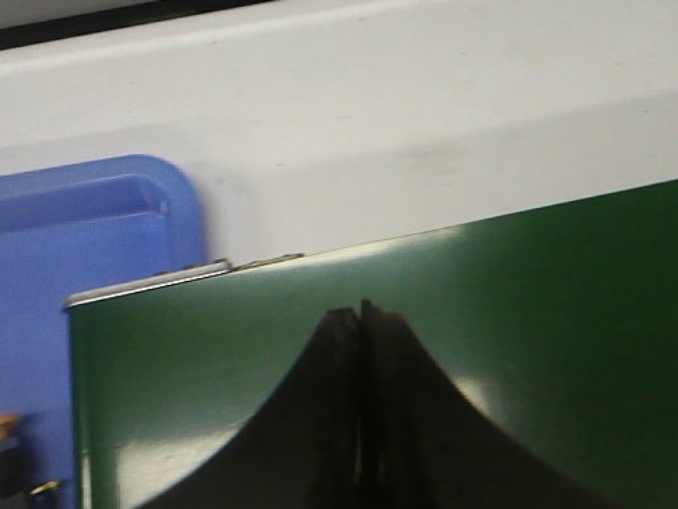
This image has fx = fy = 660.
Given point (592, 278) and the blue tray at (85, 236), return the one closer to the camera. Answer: Point (592, 278) is in front.
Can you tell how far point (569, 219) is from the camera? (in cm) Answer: Roughly 29.6 cm.
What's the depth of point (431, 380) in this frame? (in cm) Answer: Close to 8.7 cm.
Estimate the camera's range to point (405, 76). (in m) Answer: The depth is 0.384 m.
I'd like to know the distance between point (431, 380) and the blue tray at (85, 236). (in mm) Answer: Roughly 319 mm in a straight line.
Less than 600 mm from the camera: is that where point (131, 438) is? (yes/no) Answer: Yes
